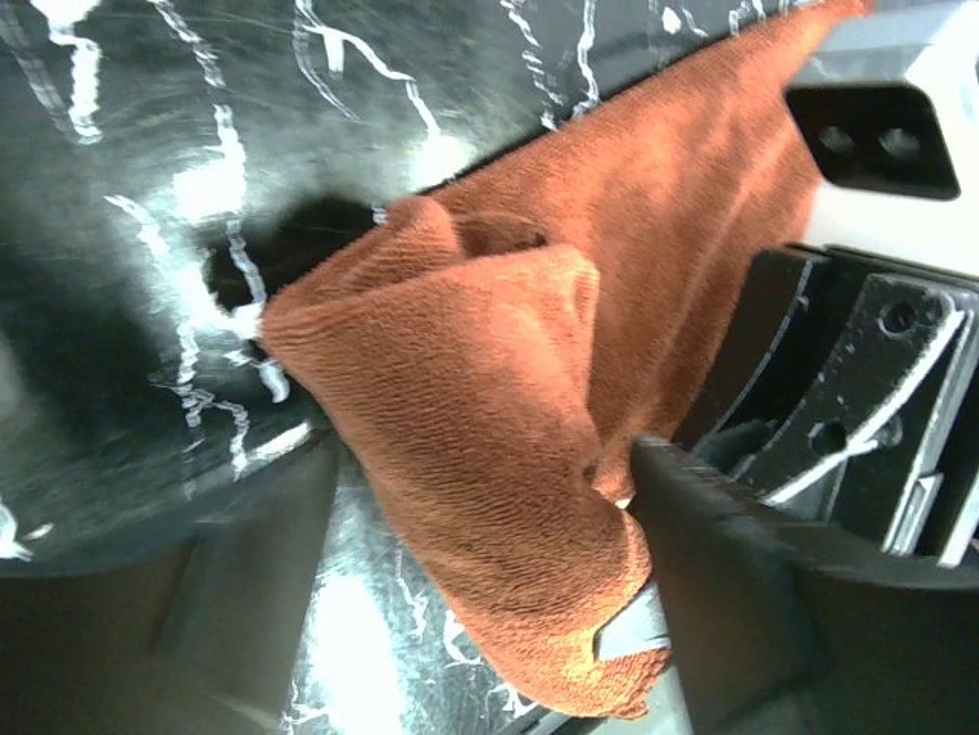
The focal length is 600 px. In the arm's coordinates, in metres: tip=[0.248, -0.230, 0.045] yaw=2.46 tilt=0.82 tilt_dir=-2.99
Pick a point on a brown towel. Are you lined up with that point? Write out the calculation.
Brown towel: at (531, 314)
Spot straight below the gripper: (484, 450)
Offset right in the image ≈ -0.006 m, after correcting for the viewing angle (in raw pixels, the point is right of the landing spot)
Offset up in the image ≈ 0.039 m
Image right, in the arm's axes = (cos(yaw), sin(yaw)) = (cos(2.46), sin(2.46)) = (-0.777, 0.630)
Image up, in the arm's axes = (-sin(yaw), cos(yaw)) = (-0.630, -0.777)
Move = offset right · image right + offset up · image up = -0.006 · (-0.777, 0.630) + 0.039 · (-0.630, -0.777) = (-0.020, -0.034) m
New position = tip + move = (0.248, -0.230) + (-0.020, -0.034) = (0.228, -0.264) m
Length of the move = √((-0.020)² + (-0.034)²) = 0.039 m
Lined up (within 0.02 m)? 0.039 ≥ 0.02, so no
